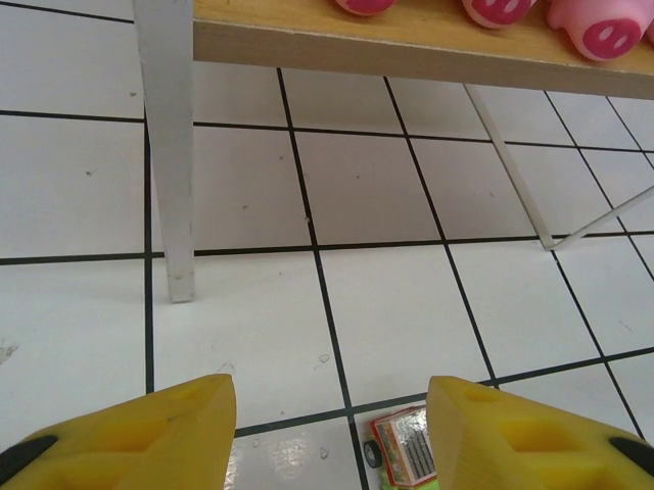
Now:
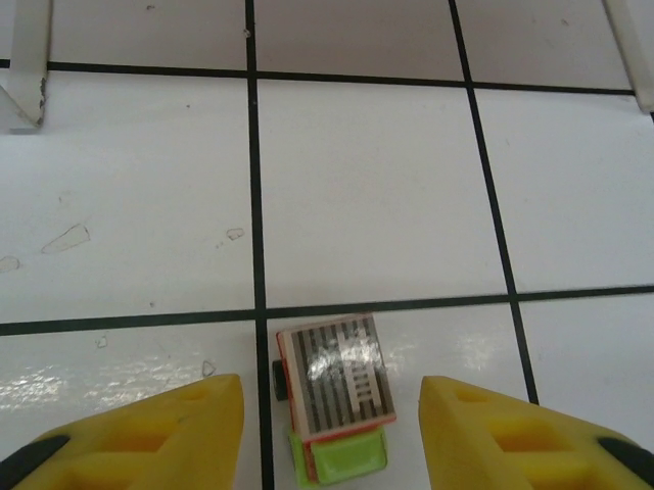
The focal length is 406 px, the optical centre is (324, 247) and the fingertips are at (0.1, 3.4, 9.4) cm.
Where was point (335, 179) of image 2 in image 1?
[377, 314]
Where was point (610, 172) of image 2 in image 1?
[535, 291]
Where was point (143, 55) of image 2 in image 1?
[247, 240]
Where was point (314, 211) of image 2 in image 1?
[369, 337]
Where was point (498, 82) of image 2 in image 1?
[461, 238]
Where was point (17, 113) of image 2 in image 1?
[178, 289]
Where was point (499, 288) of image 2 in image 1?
[485, 376]
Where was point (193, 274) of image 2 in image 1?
[303, 388]
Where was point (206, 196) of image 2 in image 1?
[302, 334]
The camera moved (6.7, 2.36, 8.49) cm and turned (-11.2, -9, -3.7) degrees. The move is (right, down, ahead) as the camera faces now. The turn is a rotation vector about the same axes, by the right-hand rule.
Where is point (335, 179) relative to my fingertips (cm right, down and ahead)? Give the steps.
In image 1: (377, 314)
Lens distortion: small
Without the rotation = (377, 314) rotated by (11.2, 9, 3.7) degrees = (441, 240)
Disparity in x = 441 - 335 = 106 px
Pixels from centre = 441 - 324 = 117 px
Depth = (focal length * move right - pixels from centre * move ahead) / disparity = (406 * 6.7 - 117 * 8.49) / 106 = (2720.2 - 993.33) / 106 = 1726.87 / 106 = 16.3 cm
Right of the camera = (x - centre x) * depth / focal length = (335 - 324) * 16.3 / 406 = 0.4 cm
Down from the camera = (y - centre y) * depth / focal length = (179 - 247) * 16.3 / 406 = -2.7 cm
Offset = (right, down, depth) - fingertips = (0.4, -2.7, 16.3) - (0.1, 3.4, 9.4) = (0.3, -6.1, 6.9) cm
Between the fingers? no
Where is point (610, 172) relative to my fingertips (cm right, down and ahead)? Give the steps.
In image 1: (535, 291)
Lens distortion: small
Without the rotation = (535, 291) rotated by (11.2, 9, 3.7) degrees = (621, 229)
Disparity in y = 229 - 172 = 57 px
Pixels from centre = 229 - 247 = -18 px
Depth = (focal length * move down - pixels from centre * move ahead) / disparity = (406 * 2.36 - (-18) * 8.49) / 57 = (958.16 - (-152.82)) / 57 = 1110.98 / 57 = 19.5 cm
Right of the camera ≈ 13.9 cm
Down from the camera ≈ -3.7 cm
Offset = (right, down, depth) - fingertips = (13.9, -3.7, 19.5) - (0.1, 3.4, 9.4) = (13.8, -7.1, 10.1) cm
Between the fingers? no
